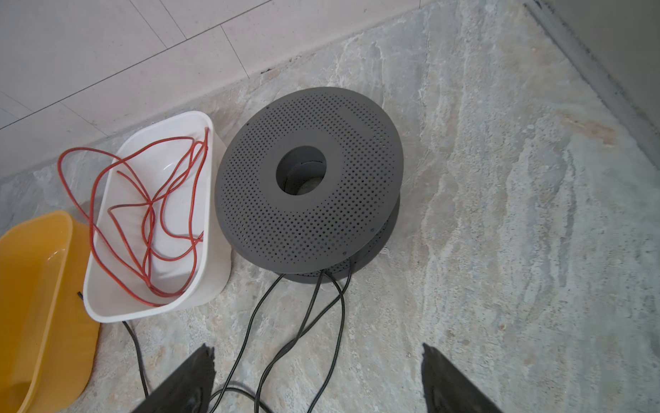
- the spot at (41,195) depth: 443mm
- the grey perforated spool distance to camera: 218mm
